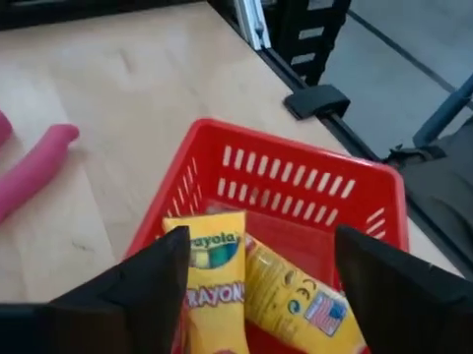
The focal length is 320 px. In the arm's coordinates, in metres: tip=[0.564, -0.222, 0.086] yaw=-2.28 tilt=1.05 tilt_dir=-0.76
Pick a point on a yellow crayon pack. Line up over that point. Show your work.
Yellow crayon pack: pixel (215, 291)
Where the gripper would land: (248, 272)
Gap right in the image ≈ -0.014 m
Gap up in the image ≈ -0.012 m
Image right, in the arm's axes = (cos(yaw), sin(yaw)) = (cos(-2.28), sin(-2.28)) = (-0.651, -0.759)
Image up, in the arm's axes = (-sin(yaw), cos(yaw)) = (0.759, -0.651)
Move = gap right × image right + gap up × image up = -0.014 × (-0.651, -0.759) + (-0.012) × (0.759, -0.651) = (0.000, 0.018) m
Goal = tip + move = (0.564, -0.222) + (0.000, 0.018) = (0.564, -0.204) m
Length of the move = √(0.000² + 0.018²) = 0.018 m
Lined up to begin with (within 0.02 m)? 0.018 < 0.02, so yes
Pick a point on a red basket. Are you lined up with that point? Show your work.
Red basket: pixel (304, 188)
Where the gripper would land: (248, 272)
Gap right in the image ≈ 0.036 m
Gap up in the image ≈ 0.059 m
Image right, in the arm's axes = (cos(yaw), sin(yaw)) = (cos(-2.28), sin(-2.28)) = (-0.651, -0.759)
Image up, in the arm's axes = (-sin(yaw), cos(yaw)) = (0.759, -0.651)
Move = gap right × image right + gap up × image up = 0.036 × (-0.651, -0.759) + 0.059 × (0.759, -0.651) = (0.021, -0.066) m
Goal = tip + move = (0.564, -0.222) + (0.021, -0.066) = (0.585, -0.288) m
Length of the move = √(0.021² + (-0.066)²) = 0.069 m
Lined up (within 0.02 m)? 0.069 ≥ 0.02, so no
